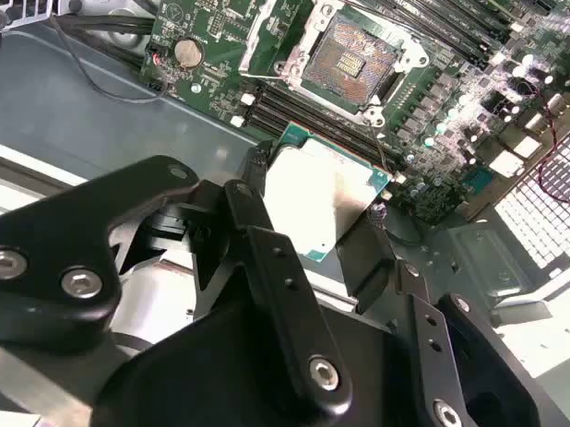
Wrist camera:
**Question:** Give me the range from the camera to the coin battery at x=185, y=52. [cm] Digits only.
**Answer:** 27.3

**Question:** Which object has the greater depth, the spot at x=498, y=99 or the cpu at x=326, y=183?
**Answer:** spot at x=498, y=99

